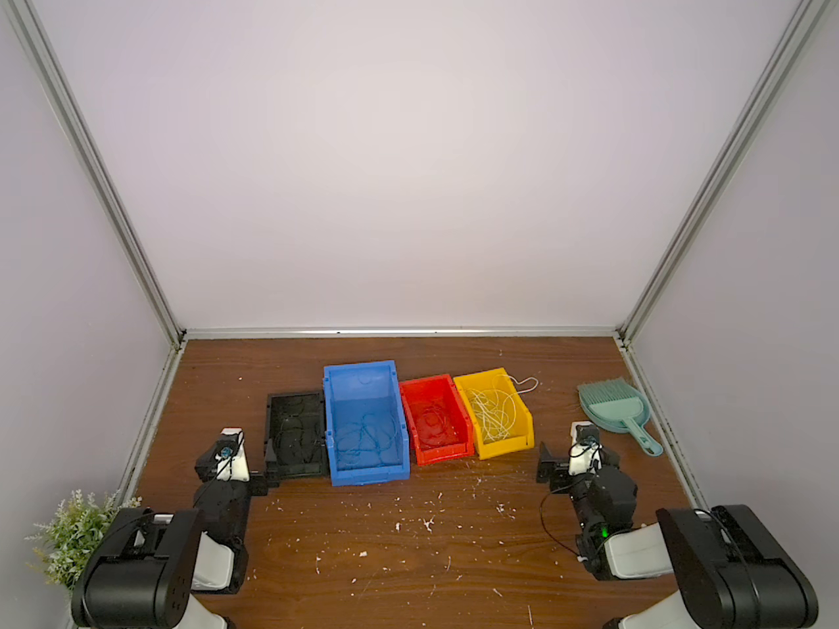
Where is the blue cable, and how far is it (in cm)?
(373, 439), 103.7 cm
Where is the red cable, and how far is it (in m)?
(434, 426), 1.054 m
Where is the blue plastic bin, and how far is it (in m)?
(366, 422), 1.065 m
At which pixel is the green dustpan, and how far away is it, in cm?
(605, 404), 107.6 cm
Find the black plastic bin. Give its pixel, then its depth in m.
(297, 448), 1.025 m
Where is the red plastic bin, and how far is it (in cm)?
(440, 432), 104.1 cm
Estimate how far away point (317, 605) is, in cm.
82.6
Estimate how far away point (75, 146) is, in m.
0.868
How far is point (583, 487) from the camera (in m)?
0.804
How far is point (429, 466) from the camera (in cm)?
99.0
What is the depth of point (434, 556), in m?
0.872
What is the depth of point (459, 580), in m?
0.847
